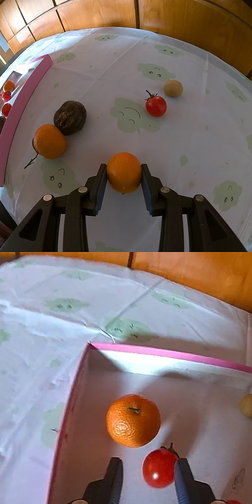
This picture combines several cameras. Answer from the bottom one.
> Tell me the distance from the viewpoint to the orange seen at (133, 420). I need it in cm.
I'd say 14.2 centimetres.
> Before I do anything, I need to know how wide the red tomato seen at (159, 468) is. I need it in cm.
It measures about 2.6 centimetres.
> How far is it from the red tomato seen at (159, 468) over to the small yellow fruit seen at (251, 405)? I need it in cm.
They're about 12.2 centimetres apart.
